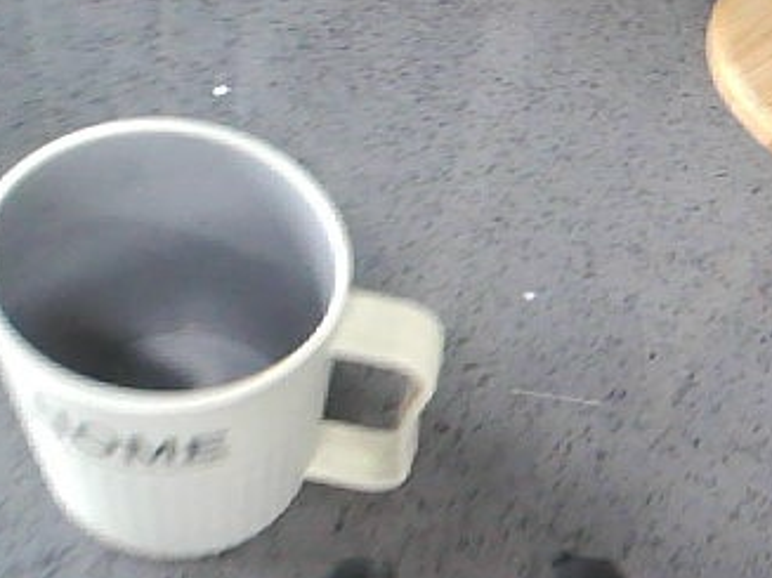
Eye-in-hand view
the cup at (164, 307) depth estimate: 0.346 m
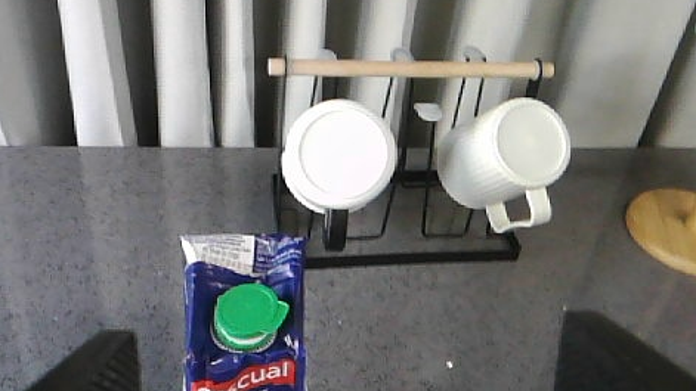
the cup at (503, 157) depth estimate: 0.579 m
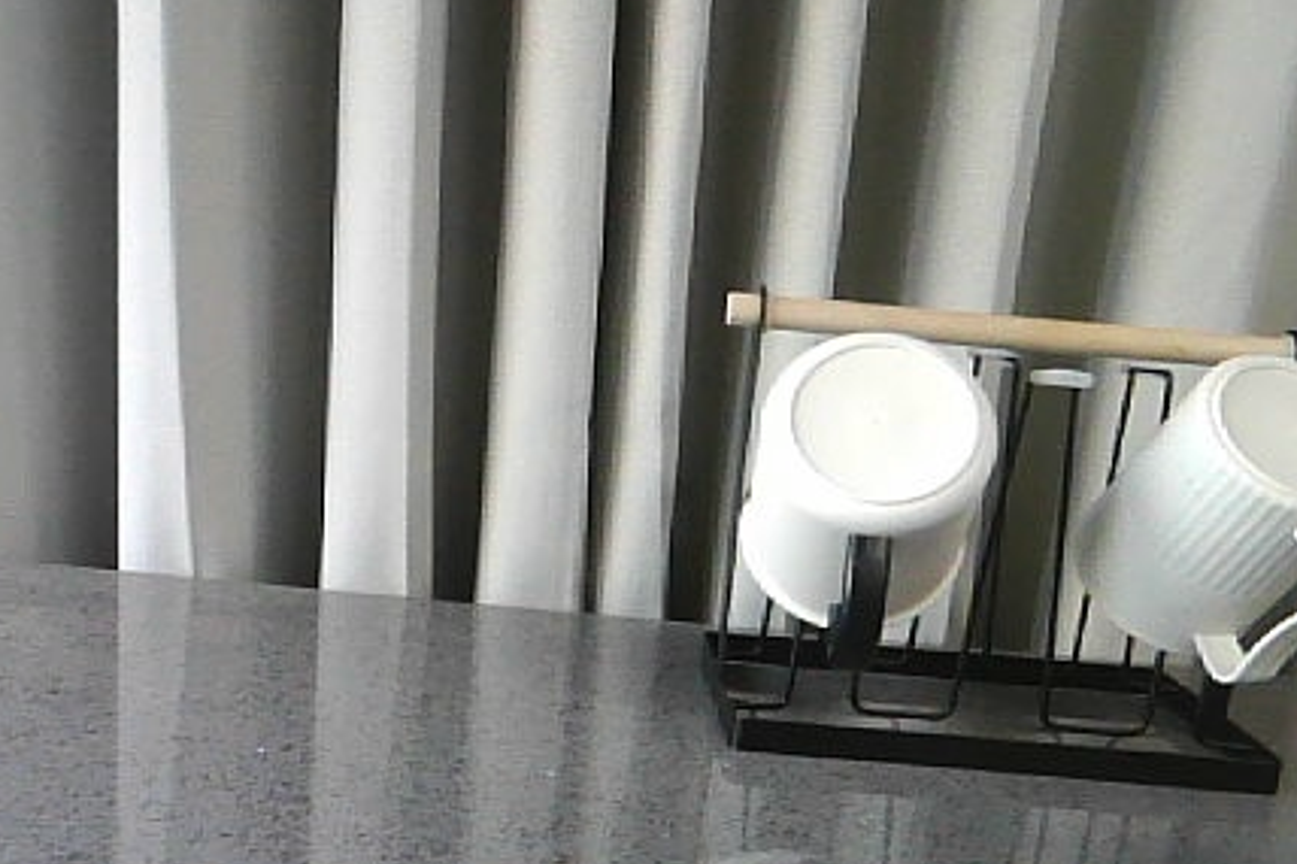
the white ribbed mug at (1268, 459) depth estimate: 0.550 m
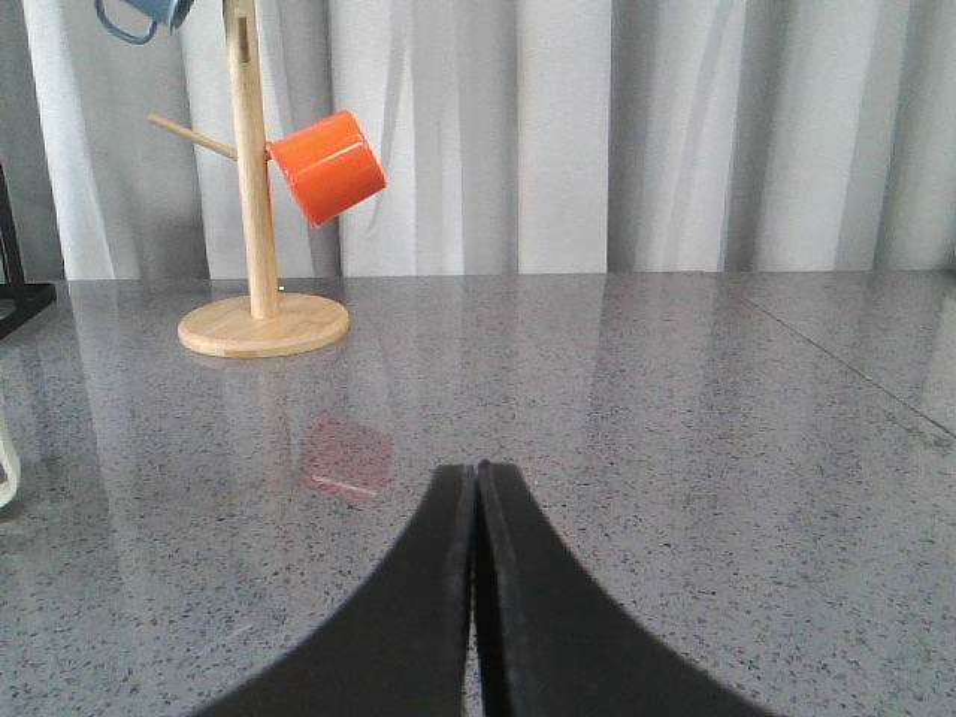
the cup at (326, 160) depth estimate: 0.549 m
